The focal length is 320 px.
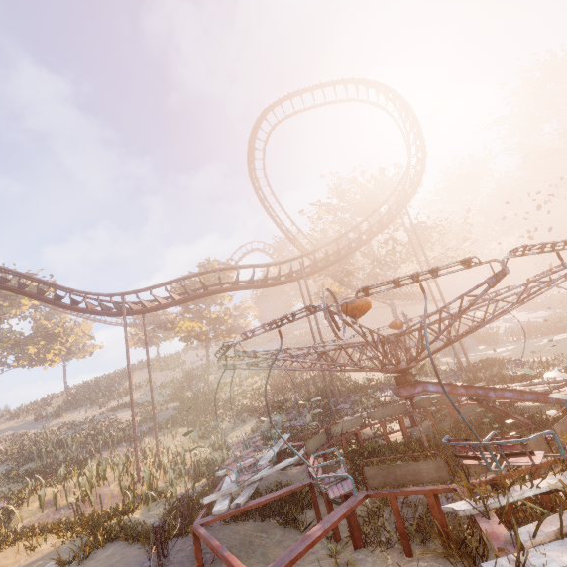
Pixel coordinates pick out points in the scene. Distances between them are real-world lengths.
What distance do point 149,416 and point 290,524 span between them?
1170 inches

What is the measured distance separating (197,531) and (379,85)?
2643cm

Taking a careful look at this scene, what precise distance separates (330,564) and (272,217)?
24.4 meters

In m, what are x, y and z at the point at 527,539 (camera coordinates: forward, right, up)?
(3.53, 2.69, -2.81)

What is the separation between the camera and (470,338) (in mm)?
34206

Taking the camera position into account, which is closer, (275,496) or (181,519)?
(275,496)

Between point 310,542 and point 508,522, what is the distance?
322 centimetres

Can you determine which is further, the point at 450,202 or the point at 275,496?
the point at 450,202

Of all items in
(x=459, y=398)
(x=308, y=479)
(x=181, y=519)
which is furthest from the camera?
(x=459, y=398)

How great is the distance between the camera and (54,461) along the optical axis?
22461 millimetres

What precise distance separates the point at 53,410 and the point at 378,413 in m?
49.0

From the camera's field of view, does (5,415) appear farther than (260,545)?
Yes

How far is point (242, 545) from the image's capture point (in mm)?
7781

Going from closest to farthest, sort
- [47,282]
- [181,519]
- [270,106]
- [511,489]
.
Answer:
[511,489] → [181,519] → [47,282] → [270,106]

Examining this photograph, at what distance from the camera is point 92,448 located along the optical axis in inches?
895

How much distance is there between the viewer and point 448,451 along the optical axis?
8.52 m

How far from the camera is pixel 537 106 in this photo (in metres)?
53.9

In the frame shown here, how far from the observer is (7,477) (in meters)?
21.4

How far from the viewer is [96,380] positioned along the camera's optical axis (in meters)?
57.0

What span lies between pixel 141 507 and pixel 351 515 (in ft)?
32.6

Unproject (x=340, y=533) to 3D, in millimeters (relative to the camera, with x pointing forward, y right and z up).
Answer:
(7448, 1318, -5714)

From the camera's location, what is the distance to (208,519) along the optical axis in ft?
22.4

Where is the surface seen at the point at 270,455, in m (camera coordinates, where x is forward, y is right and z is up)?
(10.61, -0.42, -5.61)
